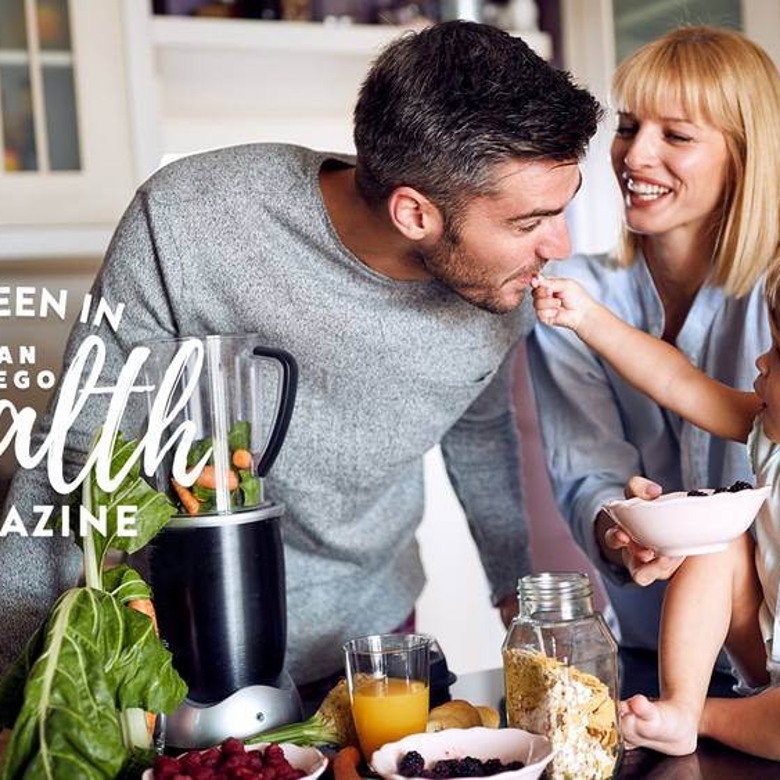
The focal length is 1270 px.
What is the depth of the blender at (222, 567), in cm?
121.7
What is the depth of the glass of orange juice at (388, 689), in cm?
112.0
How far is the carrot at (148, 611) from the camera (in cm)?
115.6
